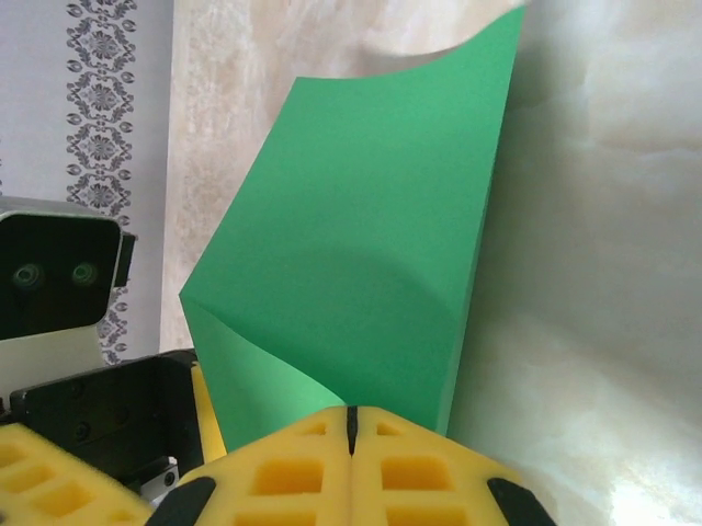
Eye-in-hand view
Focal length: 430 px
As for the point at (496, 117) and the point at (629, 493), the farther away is the point at (496, 117).
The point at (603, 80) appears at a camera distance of 103 millimetres.
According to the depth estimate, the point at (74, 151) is 517 millimetres from the camera.
